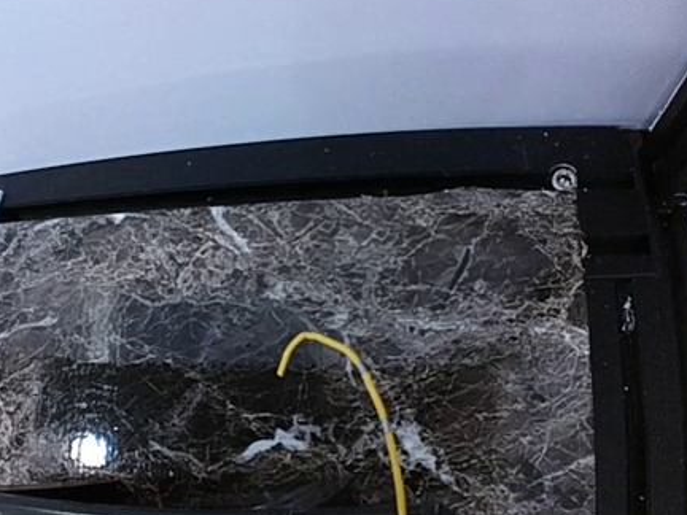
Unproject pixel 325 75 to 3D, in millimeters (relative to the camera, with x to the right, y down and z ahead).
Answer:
(-7, -69, 199)

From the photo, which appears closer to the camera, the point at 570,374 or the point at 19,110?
the point at 570,374

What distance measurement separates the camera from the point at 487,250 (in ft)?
0.638

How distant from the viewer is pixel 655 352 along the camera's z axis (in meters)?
0.196

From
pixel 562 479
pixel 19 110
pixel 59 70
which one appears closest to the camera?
pixel 562 479

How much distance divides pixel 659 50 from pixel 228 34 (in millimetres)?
158

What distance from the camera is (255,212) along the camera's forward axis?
0.697 feet

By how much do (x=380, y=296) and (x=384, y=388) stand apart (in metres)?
0.033

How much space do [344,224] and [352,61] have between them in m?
0.061

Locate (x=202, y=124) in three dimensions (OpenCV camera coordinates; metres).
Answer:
(-0.062, -0.058, 0.231)

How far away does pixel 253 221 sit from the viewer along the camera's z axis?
21.1cm

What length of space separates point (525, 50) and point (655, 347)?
0.425 feet

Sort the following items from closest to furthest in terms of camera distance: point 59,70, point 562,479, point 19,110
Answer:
point 562,479 → point 59,70 → point 19,110

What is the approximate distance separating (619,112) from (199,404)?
0.212m

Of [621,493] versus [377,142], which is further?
[377,142]

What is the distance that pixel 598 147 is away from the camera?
0.724 feet

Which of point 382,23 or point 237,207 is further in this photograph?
point 237,207

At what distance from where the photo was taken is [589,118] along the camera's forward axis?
22.0 centimetres

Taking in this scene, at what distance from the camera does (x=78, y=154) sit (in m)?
0.249

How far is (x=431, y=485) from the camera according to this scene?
17.2 cm

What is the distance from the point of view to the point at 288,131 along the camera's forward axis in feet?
0.777

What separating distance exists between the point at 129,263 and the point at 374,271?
0.332 feet

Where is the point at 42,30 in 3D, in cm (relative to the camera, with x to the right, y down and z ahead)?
(-10.9, -8.1, 16.5)
